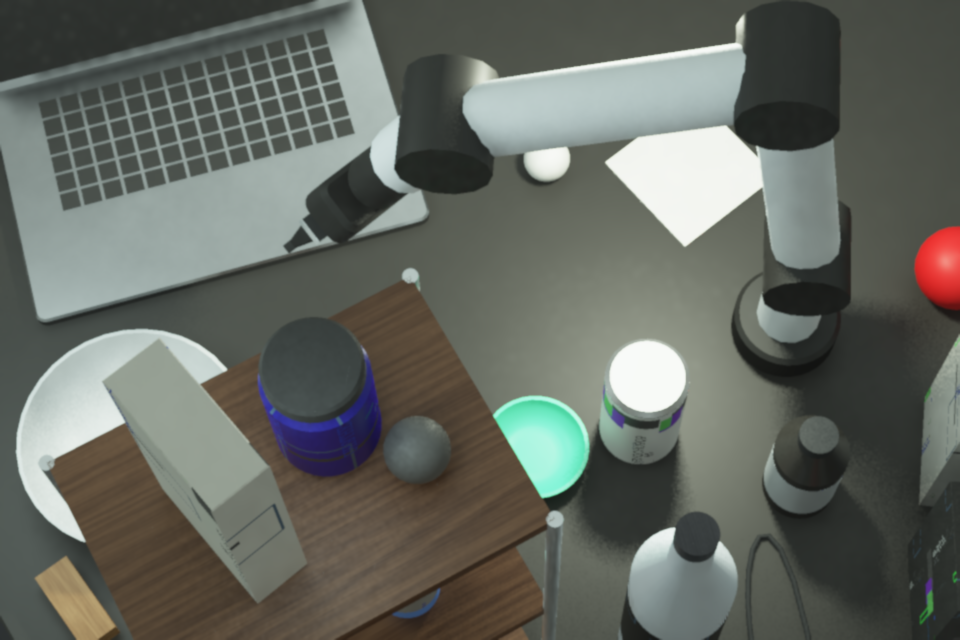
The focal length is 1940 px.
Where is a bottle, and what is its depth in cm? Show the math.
Location: (805, 466)
Opposite edges: (771, 451), (839, 482)
Size in the image = sqrt((839 - 771)**2 + (482 - 451)**2) = 75 px
Actual size ~ 5.7 cm
Distance from the camera = focal length * actual size / size in the image = 1940 * 5.7 / 75 = 147.4 cm
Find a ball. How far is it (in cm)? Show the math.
Location: (547, 163)
Opposite edges: (526, 168), (568, 162)
Size in the image = sqrt((568 - 526)**2 + (168 - 162)**2) = 42 px
Actual size ~ 3.7 cm
Distance from the camera = focal length * actual size / size in the image = 1940 * 3.7 / 42 = 170.9 cm
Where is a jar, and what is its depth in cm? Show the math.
Location: (320, 396)
Opposite edges: (265, 407), (374, 385)
Size in the image = sqrt((374 - 265)**2 + (407 - 385)**2) = 111 px
Actual size ~ 6.1 cm
Distance from the camera = focal length * actual size / size in the image = 1940 * 6.1 / 111 = 106.6 cm
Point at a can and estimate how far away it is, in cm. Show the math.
Location: (643, 400)
Opposite edges: (602, 397), (684, 406)
Size in the image = sqrt((684 - 602)**2 + (406 - 397)**2) = 82 px
Actual size ~ 6.4 cm
Distance from the camera = focal length * actual size / size in the image = 1940 * 6.4 / 82 = 151.4 cm
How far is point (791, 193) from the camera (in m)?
1.352
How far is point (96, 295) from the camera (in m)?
1.658
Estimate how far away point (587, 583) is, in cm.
156.5
